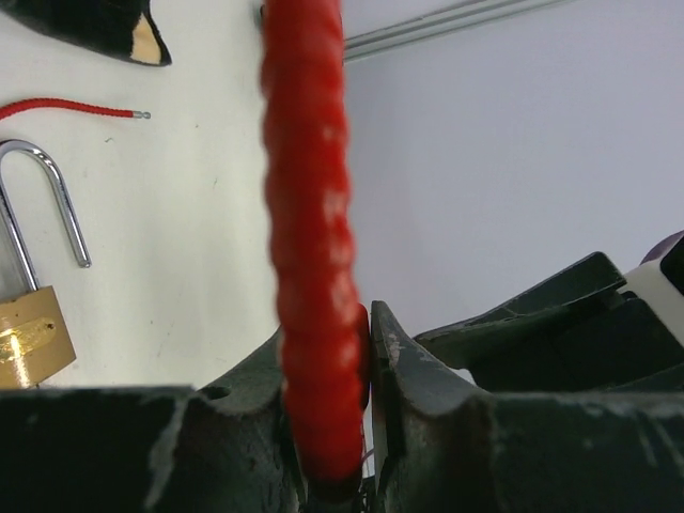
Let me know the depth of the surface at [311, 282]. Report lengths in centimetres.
Around 6.4 centimetres.
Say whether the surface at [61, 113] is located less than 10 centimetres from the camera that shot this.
Nope.
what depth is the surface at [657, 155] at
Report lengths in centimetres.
Around 69.4 centimetres.
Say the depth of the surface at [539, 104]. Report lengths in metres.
Around 0.749 metres.
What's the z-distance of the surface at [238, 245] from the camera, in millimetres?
Around 455 millimetres.
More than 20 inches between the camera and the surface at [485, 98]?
Yep.
